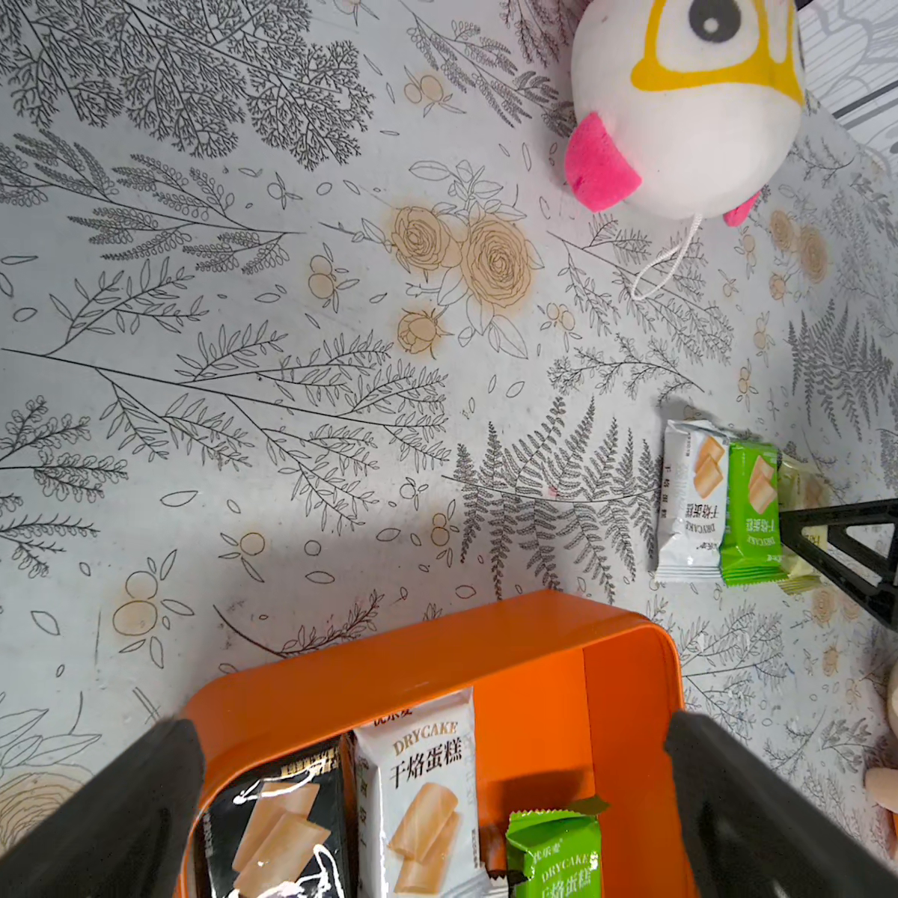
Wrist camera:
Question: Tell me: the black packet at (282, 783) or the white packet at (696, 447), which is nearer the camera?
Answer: black packet

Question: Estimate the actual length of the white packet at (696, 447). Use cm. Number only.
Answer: 8.3

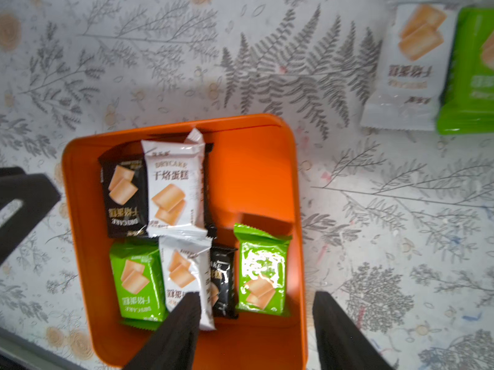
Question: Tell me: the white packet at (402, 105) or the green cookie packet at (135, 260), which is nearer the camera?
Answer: white packet

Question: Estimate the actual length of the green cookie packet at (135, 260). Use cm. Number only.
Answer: 7.8

